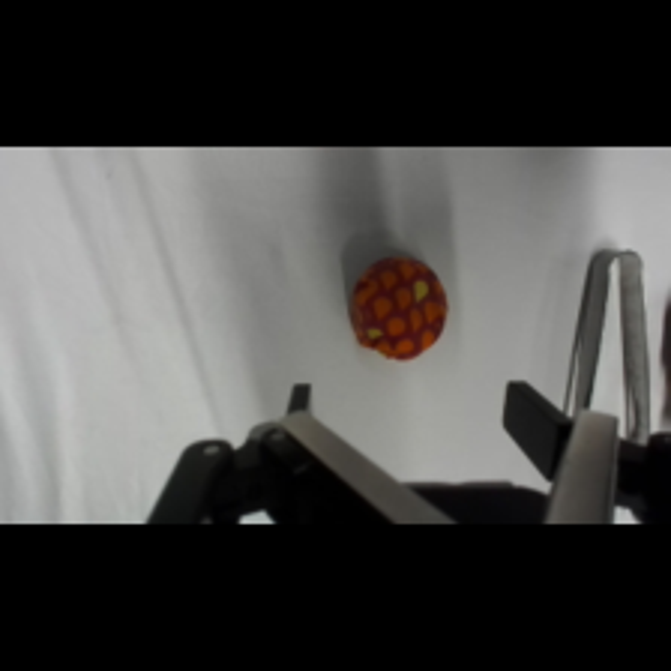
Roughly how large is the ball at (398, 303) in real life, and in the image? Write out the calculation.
True span ≈ 6.3 cm
Opposite edges: (398, 256), (398, 357)
Apparent span = 357 − 256 = 101 px
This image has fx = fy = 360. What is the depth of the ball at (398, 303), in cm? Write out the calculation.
Depth = focal length × true span ÷ apparent span = 360 × 6.3 ÷ 101 = 22.5 cm
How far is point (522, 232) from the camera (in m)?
0.252
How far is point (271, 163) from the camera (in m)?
0.237
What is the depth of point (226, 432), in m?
0.297
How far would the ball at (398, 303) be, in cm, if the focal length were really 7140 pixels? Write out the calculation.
Depth = focal length × true span ÷ apparent span = 7140 × 6.3 ÷ 101 = 445.4 cm
